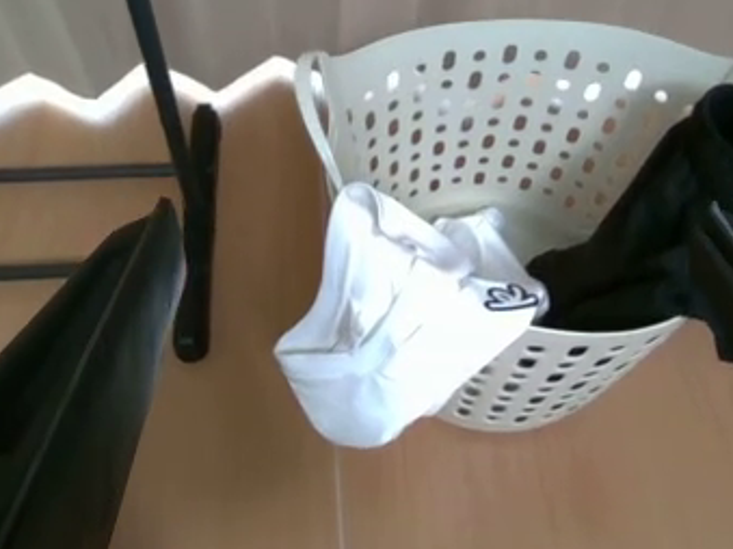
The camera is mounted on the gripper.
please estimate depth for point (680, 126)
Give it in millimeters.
Approximately 656mm
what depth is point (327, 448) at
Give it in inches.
Approximately 32.0in
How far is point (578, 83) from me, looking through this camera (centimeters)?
Approximately 80.2cm
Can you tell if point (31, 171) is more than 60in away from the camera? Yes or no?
No
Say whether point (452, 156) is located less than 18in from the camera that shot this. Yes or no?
No
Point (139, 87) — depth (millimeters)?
Approximately 1121mm
